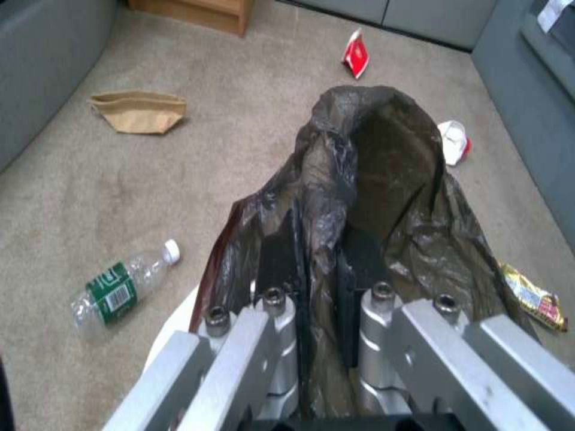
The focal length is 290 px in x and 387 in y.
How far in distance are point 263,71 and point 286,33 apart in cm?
25.1

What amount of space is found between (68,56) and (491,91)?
1.390 meters

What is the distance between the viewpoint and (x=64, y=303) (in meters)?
0.499

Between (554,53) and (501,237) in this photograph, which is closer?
(501,237)

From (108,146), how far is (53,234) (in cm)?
20.0

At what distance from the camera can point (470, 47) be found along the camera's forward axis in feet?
4.308

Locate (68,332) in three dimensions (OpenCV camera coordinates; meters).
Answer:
(-0.359, 0.140, 0.479)

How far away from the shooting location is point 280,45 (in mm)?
1072

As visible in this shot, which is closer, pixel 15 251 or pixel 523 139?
pixel 15 251

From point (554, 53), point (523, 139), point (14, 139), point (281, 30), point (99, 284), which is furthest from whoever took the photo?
point (281, 30)

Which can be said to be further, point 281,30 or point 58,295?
point 281,30

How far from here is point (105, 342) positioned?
0.482 m

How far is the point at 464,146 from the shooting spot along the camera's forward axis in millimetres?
836

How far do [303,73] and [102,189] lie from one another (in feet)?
2.217

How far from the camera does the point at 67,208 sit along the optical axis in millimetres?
586

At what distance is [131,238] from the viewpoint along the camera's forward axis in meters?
0.581

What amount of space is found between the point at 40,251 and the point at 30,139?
0.233 m

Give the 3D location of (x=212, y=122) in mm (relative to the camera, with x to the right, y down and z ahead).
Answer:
(-199, -196, 795)

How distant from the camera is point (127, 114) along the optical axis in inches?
28.44

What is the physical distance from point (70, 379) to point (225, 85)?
0.673 meters

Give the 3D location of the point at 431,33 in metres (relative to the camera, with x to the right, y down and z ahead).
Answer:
(0.647, -0.621, 1.300)

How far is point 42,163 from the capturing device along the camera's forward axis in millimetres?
628

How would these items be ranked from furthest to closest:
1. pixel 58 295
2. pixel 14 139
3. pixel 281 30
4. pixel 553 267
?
pixel 281 30
pixel 553 267
pixel 14 139
pixel 58 295
